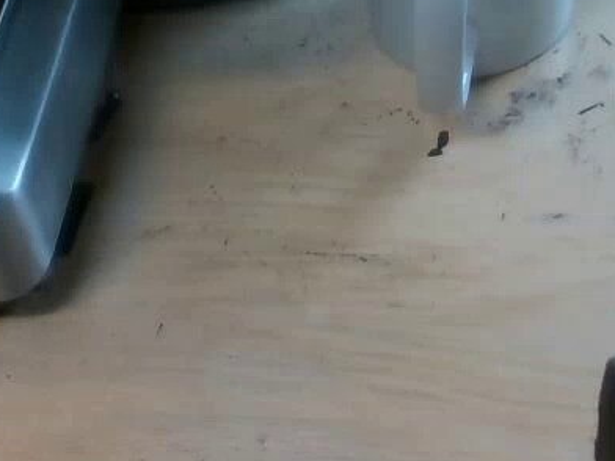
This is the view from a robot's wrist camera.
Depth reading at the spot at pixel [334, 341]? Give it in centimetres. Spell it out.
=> Thirty-two centimetres
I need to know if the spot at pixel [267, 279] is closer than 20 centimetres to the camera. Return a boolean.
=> False
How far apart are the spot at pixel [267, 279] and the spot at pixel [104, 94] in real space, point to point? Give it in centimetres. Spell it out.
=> Twelve centimetres
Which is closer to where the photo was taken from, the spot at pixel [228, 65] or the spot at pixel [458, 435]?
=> The spot at pixel [458, 435]
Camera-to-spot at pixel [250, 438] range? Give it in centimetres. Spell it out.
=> Thirty centimetres
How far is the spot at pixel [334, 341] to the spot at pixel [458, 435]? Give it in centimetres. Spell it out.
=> Five centimetres
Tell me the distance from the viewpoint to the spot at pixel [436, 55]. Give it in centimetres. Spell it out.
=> Thirty-two centimetres
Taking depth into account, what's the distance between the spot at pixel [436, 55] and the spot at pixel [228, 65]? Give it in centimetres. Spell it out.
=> Twelve centimetres
